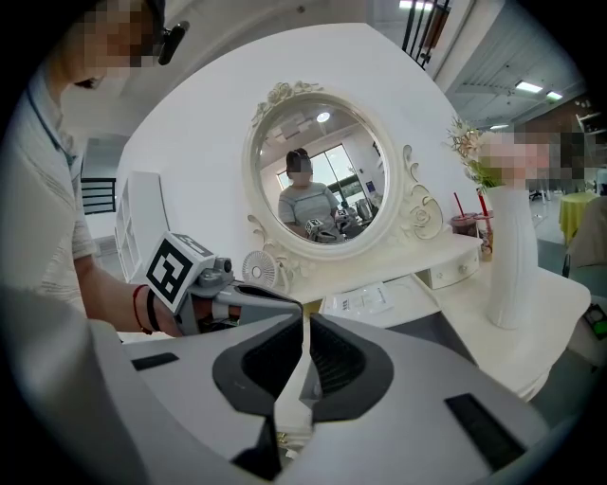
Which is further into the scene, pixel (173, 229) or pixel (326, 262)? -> Pixel (173, 229), it's more distant.
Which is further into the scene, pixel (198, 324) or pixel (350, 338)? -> Pixel (198, 324), it's more distant.
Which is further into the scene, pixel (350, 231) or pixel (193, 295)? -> Pixel (350, 231), it's more distant.
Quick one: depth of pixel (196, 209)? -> Around 65.0 centimeters.
